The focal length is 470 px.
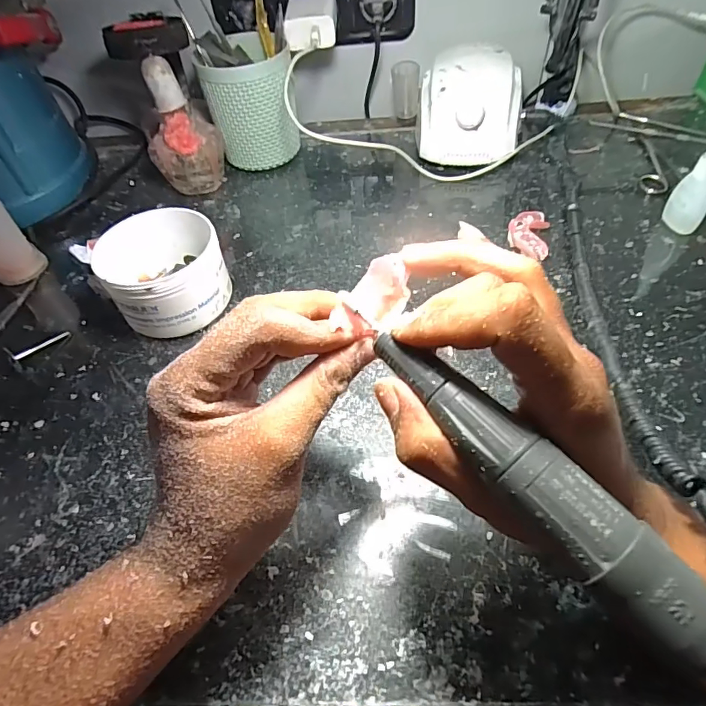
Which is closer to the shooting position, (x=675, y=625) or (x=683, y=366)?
(x=675, y=625)

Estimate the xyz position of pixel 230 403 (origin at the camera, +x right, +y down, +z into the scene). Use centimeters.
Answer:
(-5.0, 2.1, 19.4)

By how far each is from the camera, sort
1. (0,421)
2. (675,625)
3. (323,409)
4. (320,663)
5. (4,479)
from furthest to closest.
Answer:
1. (0,421)
2. (4,479)
3. (320,663)
4. (323,409)
5. (675,625)

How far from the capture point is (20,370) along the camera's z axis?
36.4 cm

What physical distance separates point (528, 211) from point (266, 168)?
0.935 feet

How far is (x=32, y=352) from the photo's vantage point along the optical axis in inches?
14.57

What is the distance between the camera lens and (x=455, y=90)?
1.545 ft

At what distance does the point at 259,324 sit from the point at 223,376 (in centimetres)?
2.5

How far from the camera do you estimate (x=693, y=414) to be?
0.30 meters

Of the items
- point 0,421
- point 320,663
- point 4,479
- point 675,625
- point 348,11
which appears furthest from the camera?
point 348,11

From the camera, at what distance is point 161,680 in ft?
0.77

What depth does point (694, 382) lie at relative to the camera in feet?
1.05

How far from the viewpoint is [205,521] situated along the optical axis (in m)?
0.19

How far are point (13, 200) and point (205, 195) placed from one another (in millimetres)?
176

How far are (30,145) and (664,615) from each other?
575mm

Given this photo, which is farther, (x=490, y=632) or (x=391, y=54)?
(x=391, y=54)

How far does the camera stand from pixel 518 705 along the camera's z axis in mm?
219

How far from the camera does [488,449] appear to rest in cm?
16.3

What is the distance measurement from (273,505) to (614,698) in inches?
7.20

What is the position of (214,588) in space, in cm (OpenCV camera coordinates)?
(-5.8, 9.8, 19.8)

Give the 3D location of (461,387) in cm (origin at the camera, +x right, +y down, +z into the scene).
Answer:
(4.1, 1.3, 17.6)

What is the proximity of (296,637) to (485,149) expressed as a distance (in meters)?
0.46
